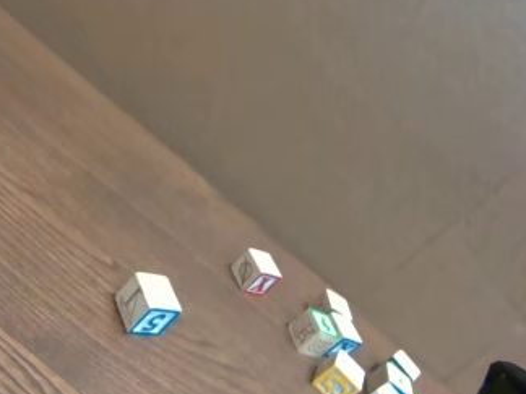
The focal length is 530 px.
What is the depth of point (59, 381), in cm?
29.2
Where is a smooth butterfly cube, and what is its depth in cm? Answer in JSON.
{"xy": [341, 373], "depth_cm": 44.5}
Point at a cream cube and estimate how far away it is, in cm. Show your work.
Position in the image: (146, 299)
Edge pixels: (134, 275), (160, 334)
Apparent span = sqrt((160 - 134)^2 + (334 - 275)^2) = 64 px
True span ≈ 4.6 cm
Distance = focal length * true span / apparent span = 530 * 4.6 / 64 = 38.1 cm
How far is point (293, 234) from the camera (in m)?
0.655
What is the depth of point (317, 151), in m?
0.613
